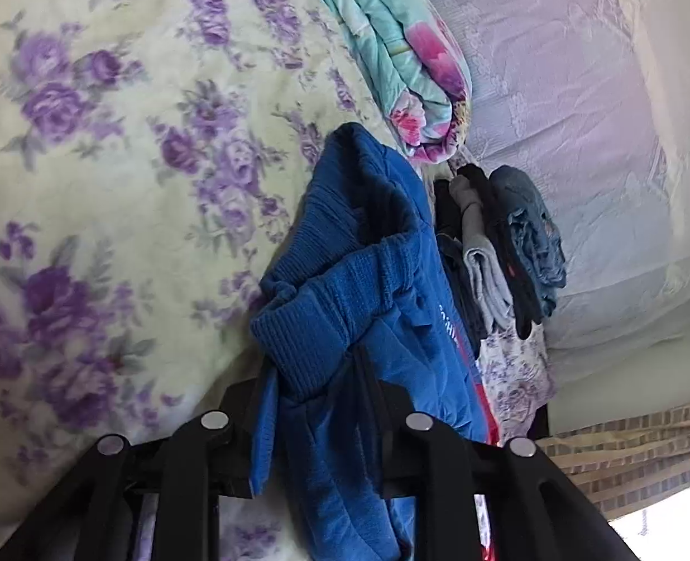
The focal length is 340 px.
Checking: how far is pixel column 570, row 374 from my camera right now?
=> 107.0 cm.
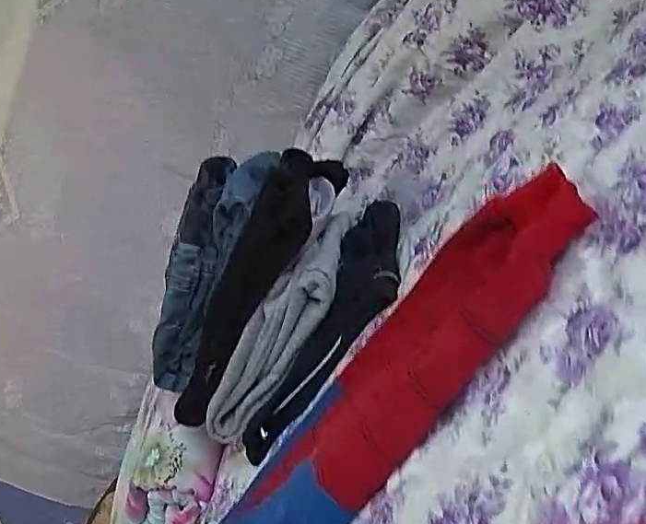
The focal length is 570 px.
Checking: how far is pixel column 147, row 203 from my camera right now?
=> 95.3 cm.
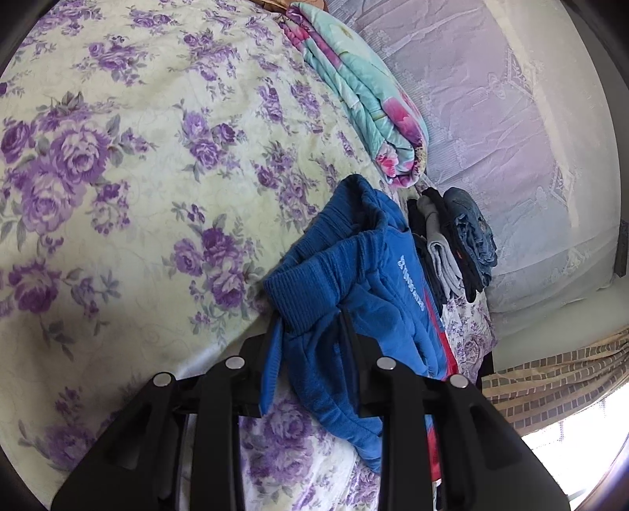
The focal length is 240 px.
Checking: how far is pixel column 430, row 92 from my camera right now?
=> 58.0 cm.
